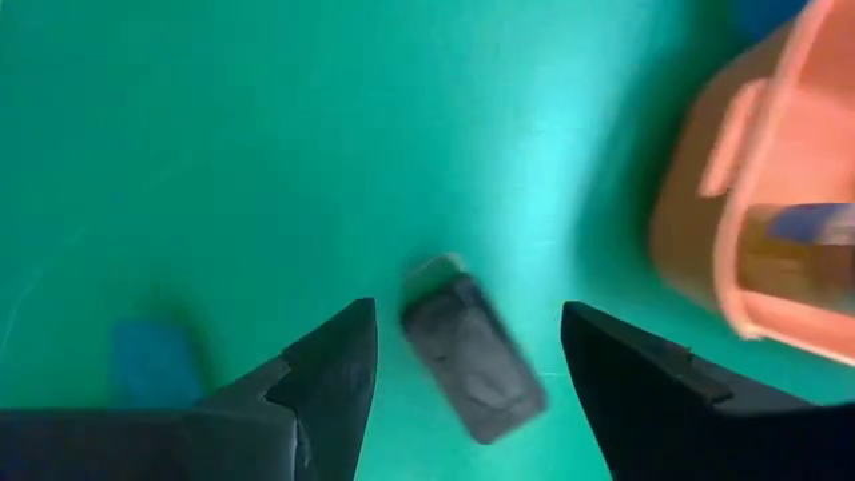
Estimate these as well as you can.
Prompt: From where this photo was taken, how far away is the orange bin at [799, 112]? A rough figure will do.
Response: 9 inches

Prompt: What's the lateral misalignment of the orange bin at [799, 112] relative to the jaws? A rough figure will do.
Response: 7 inches right

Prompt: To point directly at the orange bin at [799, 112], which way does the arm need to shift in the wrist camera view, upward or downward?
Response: up

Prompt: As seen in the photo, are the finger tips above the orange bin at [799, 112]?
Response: no

